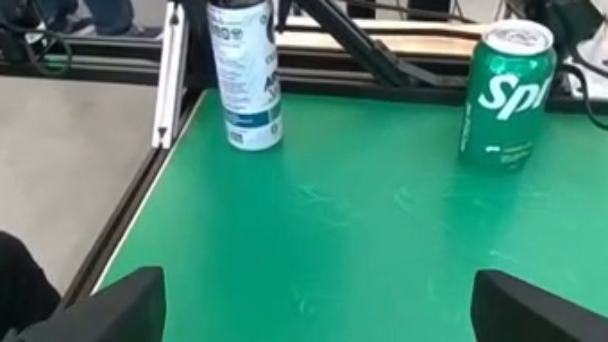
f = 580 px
Q1. Is the gap between the camera and point (79, 131) smaller than 80 cm?
A1. No

Q2. Is the gap between the camera and point (362, 45) smaller than 130 cm?
A2. Yes

Q3. Is the gap between the camera and point (363, 215) smaller than 28 cm?
A3. No

Q4. Is the gap between the camera and point (558, 280) smaller than 100 cm?
A4. Yes

Q5. Is the gap between the camera and point (362, 153) smaller than 130 cm?
A5. Yes

Q6. Is the gap between the camera and point (211, 230) smaller than 30 cm?
A6. No

Q7. For this image, determine the depth of point (81, 292).
A7. The camera is separated from point (81, 292) by 46.2 cm.

